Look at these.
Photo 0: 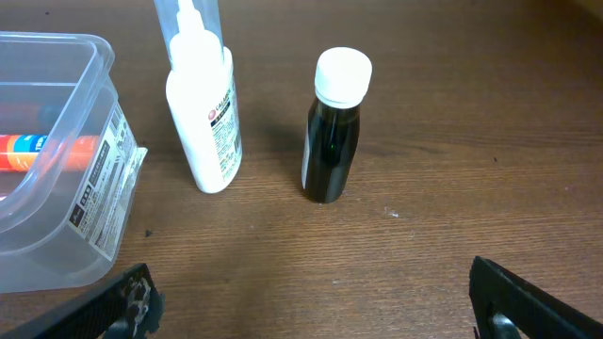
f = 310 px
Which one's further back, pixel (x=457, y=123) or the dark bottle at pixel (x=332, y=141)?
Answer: Pixel (x=457, y=123).
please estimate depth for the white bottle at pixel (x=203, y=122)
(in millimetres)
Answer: 179mm.
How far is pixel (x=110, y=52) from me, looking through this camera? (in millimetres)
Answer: 184mm.
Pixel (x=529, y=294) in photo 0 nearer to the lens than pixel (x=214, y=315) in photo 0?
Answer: Yes.
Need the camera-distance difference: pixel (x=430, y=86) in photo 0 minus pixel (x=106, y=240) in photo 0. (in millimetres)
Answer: 154mm.
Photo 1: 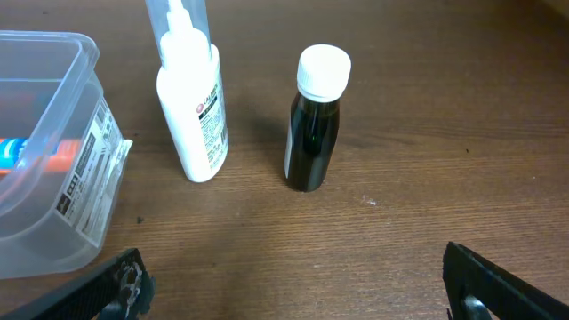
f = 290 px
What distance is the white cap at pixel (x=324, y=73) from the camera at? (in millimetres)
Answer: 161mm.
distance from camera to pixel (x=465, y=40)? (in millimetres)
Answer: 405mm.
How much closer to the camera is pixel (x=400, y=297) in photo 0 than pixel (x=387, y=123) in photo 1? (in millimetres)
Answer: 95mm.
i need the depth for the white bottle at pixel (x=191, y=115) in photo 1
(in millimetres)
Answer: 178mm.
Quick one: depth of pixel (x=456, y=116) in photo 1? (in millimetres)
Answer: 308mm.
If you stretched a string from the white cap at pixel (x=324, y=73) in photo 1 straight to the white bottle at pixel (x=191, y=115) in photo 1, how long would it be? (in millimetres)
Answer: 84mm.
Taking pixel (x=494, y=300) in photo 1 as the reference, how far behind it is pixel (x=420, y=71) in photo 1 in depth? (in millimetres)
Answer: 289mm.
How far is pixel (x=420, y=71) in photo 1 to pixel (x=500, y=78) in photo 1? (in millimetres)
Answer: 99mm.
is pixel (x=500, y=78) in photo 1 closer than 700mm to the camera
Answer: Yes.
